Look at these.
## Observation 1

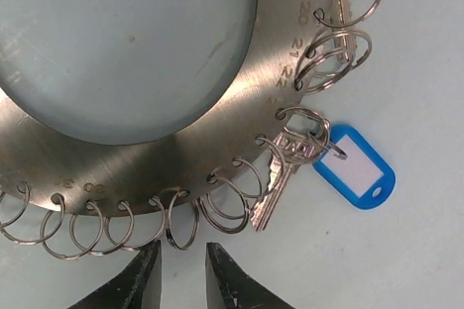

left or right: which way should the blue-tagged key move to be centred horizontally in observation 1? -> left
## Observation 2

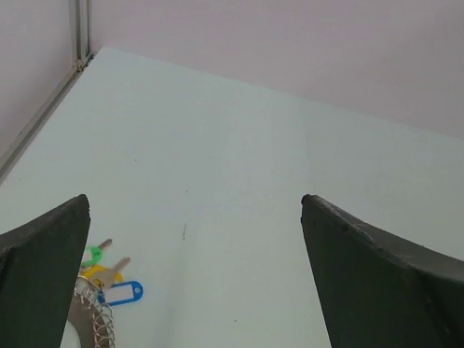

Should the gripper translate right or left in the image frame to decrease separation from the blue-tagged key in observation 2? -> left
